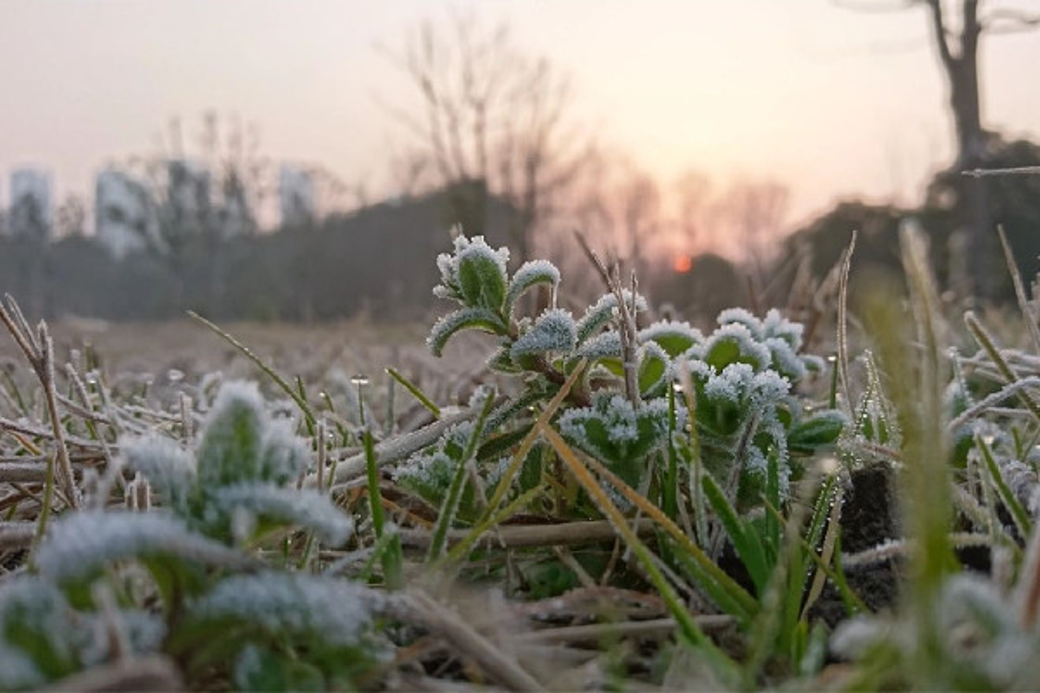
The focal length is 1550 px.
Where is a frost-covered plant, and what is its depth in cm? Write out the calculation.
Location: (657, 359)
Edge pixels: (439, 321), (838, 435)
Size in pixels = √((838 - 439)² + (435 - 321)²) = 415 px
Actual size ≈ 8.2 cm
Distance = focal length × actual size / size in pixels = 1550 × 8.2 / 415 = 30.6 cm
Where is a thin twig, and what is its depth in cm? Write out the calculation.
Location: (531, 534)
Edge pixels: (401, 541), (652, 529)
Size in pixels = √((652 - 401)² + (541 - 529)²) = 251 px
Actual size ≈ 4.6 cm
Distance = focal length × actual size / size in pixels = 1550 × 4.6 / 251 = 28.4 cm
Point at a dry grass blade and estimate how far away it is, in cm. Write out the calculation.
Location: (631, 543)
Edge pixels: (546, 425), (718, 662)
Size in pixels = √((718 - 546)² + (662 - 425)²) = 293 px
Actual size ≈ 4.7 cm
Distance = focal length × actual size / size in pixels = 1550 × 4.7 / 293 = 24.9 cm
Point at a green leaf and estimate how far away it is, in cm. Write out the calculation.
Location: (739, 534)
Edge pixels: (706, 473), (767, 584)
Size in pixels = √((767 - 706)² + (584 - 473)²) = 127 px
Actual size ≈ 2.2 cm
Distance = focal length × actual size / size in pixels = 1550 × 2.2 / 127 = 26.9 cm
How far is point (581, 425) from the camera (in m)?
0.293
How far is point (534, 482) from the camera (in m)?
0.304
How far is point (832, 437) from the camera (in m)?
0.321
